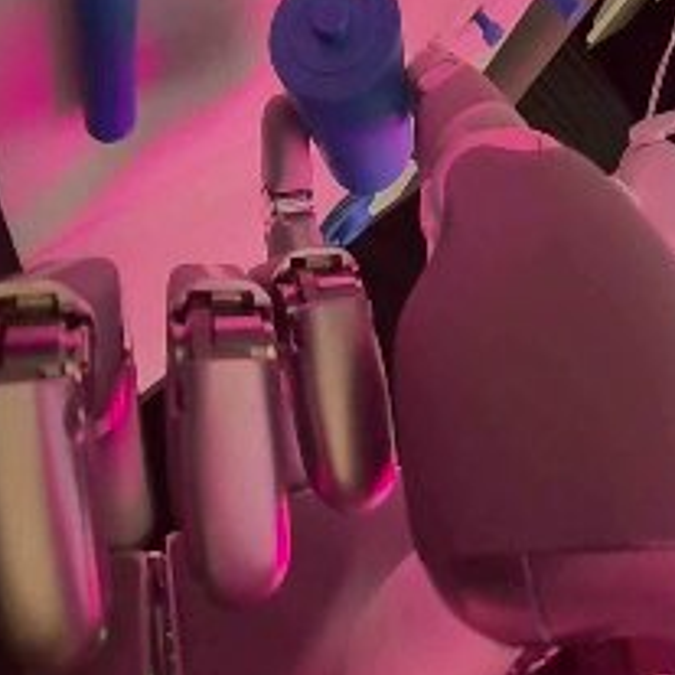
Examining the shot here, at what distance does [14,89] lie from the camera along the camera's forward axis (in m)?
0.08

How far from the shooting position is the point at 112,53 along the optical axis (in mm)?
78

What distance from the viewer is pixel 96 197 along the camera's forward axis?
0.440 ft

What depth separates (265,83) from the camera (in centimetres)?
15.4

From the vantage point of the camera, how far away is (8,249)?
12.1cm

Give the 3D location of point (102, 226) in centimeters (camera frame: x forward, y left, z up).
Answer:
(15.0, 8.8, 2.9)

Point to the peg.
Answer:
(347,57)

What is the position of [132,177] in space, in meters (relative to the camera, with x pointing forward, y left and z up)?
(0.141, 0.073, 0.042)

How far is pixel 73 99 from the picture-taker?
97mm

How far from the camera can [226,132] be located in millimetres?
161

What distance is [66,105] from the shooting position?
97mm
